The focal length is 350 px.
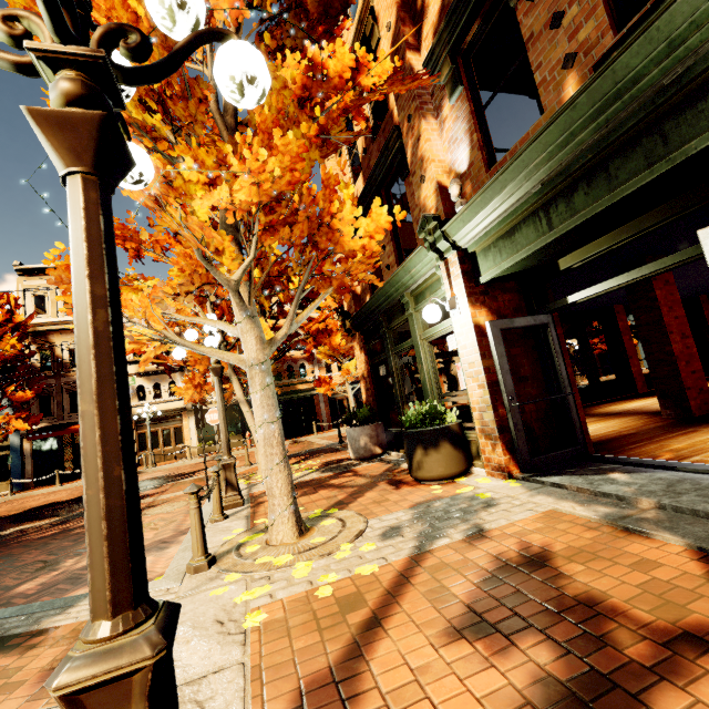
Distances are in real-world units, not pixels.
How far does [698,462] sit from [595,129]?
3.98 m

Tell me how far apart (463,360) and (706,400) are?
5.61 metres

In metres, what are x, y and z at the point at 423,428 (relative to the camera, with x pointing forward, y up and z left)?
(5.98, -1.24, -1.17)

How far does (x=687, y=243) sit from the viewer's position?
23.3 feet

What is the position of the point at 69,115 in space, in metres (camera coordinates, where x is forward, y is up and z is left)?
(1.24, 0.84, 1.00)

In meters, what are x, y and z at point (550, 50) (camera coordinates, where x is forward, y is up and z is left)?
(3.75, 3.21, -2.07)

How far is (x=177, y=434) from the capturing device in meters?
24.4

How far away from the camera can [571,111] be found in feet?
11.1

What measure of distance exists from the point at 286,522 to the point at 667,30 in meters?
5.57

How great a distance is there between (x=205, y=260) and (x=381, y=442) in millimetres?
6741

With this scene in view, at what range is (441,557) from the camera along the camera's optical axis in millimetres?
3133

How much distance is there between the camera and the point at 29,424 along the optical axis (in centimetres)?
2005

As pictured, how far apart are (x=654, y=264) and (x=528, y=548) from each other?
3.32 meters

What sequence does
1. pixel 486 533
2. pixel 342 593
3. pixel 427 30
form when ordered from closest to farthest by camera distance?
pixel 342 593 → pixel 486 533 → pixel 427 30

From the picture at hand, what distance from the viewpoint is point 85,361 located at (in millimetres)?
1173

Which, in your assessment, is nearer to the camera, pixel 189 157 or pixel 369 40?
pixel 189 157

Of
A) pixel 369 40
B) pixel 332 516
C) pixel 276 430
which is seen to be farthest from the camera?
pixel 369 40

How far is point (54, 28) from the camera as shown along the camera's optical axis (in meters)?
1.23

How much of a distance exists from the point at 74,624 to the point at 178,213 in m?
3.75

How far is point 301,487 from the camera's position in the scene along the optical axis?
7.21 metres

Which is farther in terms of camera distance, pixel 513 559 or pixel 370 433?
pixel 370 433

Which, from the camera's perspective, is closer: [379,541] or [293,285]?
[379,541]

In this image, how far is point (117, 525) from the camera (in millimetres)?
1114
